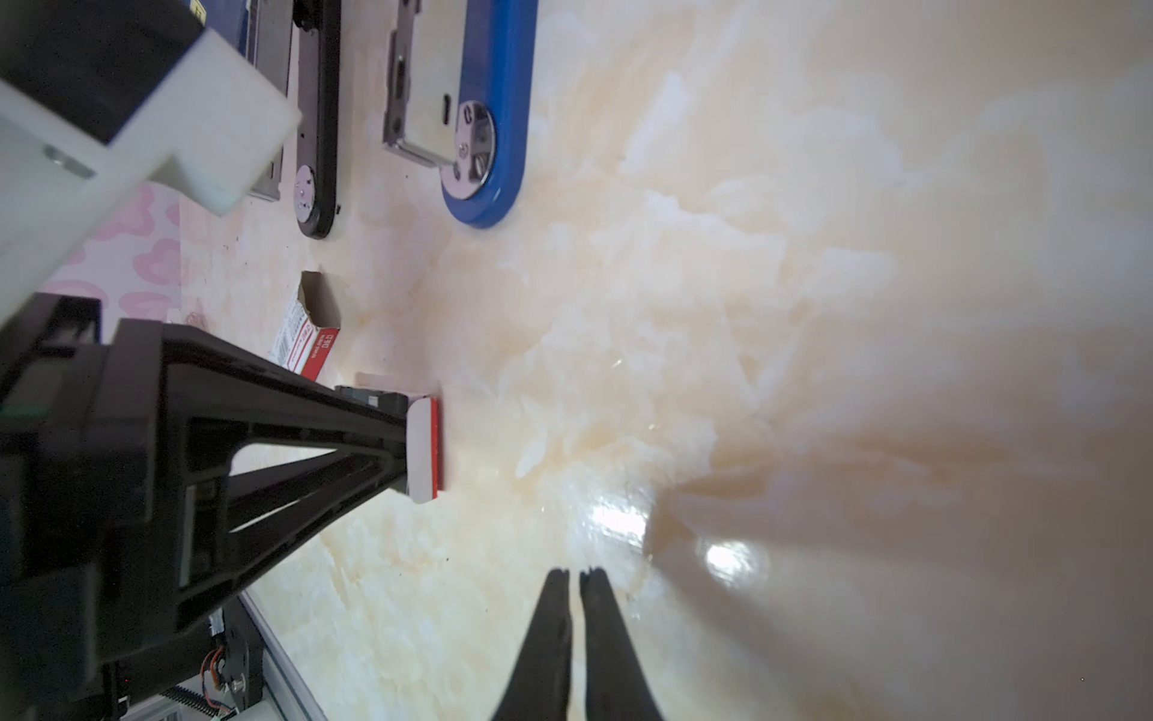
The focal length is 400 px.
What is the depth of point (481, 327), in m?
0.146
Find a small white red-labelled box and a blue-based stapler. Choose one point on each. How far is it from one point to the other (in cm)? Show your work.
Small white red-labelled box: pixel (310, 326), depth ≈ 21.8 cm
Blue-based stapler: pixel (462, 43), depth ≈ 11.9 cm
Difference across the image ≈ 13.0 cm
Depth difference = 21.8 - 11.9 = 9.9 cm
Total distance = √(difference across the image² + depth difference²) = √(13.0² + 9.9²) = 16.3 cm
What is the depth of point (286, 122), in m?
0.097
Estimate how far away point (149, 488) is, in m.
0.081
